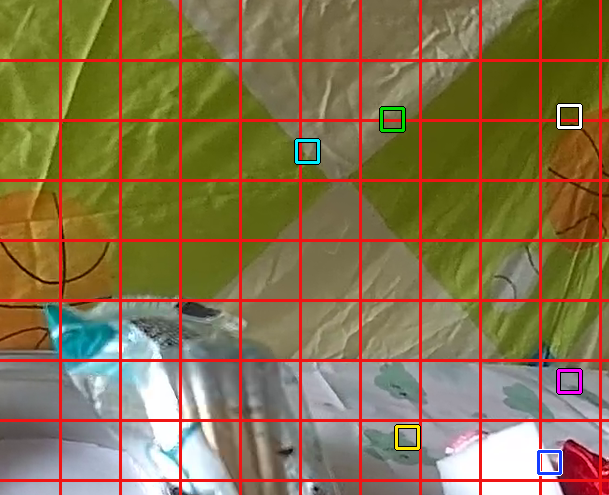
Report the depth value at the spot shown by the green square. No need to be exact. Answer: About 474 mm from the camera.
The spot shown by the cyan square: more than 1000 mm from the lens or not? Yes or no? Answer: No
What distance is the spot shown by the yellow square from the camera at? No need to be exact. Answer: Approximately 391 mm.
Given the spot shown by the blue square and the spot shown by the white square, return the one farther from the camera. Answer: The spot shown by the white square, I'd say.
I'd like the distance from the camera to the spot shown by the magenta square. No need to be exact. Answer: Roughly 566 mm from the viewpoint.
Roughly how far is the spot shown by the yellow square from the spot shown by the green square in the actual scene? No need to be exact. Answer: Somewhere around 259 mm.
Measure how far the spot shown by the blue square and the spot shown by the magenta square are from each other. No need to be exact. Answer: I get 361 mm.
